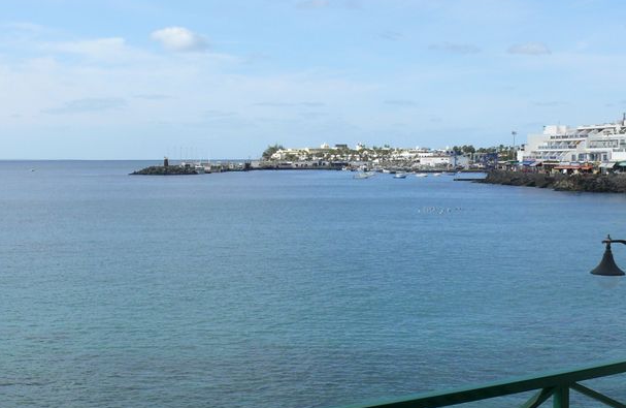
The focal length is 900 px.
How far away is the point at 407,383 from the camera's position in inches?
1193

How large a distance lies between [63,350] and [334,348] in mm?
10972

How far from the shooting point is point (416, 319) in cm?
3990

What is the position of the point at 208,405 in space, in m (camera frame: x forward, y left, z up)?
(28.81, 3.36, -6.49)

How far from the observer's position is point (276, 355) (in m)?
34.2

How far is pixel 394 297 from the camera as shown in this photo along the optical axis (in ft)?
143

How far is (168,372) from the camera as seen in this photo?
32.8m

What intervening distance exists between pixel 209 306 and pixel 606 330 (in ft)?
57.3

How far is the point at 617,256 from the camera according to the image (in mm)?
55595

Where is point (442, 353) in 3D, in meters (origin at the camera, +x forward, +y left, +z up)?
(34.96, -5.06, -5.83)

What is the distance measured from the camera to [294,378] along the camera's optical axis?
3216 cm

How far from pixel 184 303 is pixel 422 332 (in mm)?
11470

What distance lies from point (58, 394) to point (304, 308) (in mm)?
13943

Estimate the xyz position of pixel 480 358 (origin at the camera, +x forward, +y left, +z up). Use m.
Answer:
(34.01, -6.33, -5.87)

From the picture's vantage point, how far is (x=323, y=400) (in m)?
28.7

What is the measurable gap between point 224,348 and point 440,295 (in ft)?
43.7

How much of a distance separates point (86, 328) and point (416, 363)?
1463cm

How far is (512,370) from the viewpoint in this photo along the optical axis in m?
32.1
